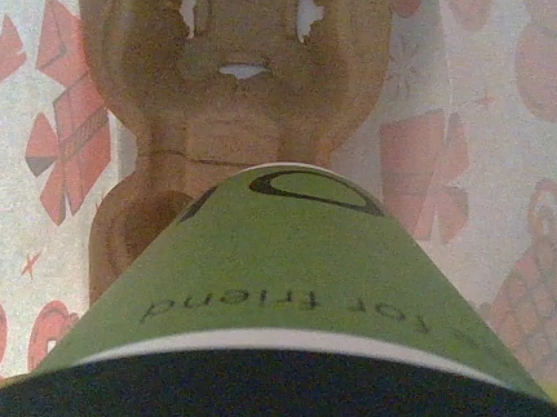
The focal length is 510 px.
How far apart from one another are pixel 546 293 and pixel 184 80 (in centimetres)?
14.8

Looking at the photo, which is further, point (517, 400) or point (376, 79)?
point (376, 79)

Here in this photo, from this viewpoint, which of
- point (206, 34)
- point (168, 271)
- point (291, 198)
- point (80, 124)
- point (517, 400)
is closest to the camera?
point (517, 400)

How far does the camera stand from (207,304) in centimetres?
6.1

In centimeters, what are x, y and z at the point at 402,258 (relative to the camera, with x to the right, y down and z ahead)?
(1.9, 0.8, 8.1)

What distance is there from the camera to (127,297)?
0.226ft

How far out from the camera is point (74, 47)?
164mm

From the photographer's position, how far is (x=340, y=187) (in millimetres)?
107

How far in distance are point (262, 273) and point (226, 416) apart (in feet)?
0.082

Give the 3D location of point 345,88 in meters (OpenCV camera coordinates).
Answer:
(0.023, -0.042, 0.179)

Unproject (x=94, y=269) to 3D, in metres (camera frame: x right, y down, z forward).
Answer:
(-0.061, 0.020, 0.166)

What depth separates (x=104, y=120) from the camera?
0.193m

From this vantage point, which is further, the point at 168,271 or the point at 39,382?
the point at 168,271

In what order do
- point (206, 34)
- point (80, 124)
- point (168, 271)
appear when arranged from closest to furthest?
1. point (168, 271)
2. point (80, 124)
3. point (206, 34)

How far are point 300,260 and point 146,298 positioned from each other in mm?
21

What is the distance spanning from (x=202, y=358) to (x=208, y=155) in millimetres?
141

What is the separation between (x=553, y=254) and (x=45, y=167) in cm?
14.1

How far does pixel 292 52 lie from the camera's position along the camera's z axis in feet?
0.676

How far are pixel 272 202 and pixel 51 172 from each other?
0.312ft

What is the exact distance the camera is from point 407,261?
0.264ft

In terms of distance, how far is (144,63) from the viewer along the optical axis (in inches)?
7.35

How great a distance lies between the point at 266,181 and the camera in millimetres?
107

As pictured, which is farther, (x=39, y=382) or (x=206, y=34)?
(x=206, y=34)
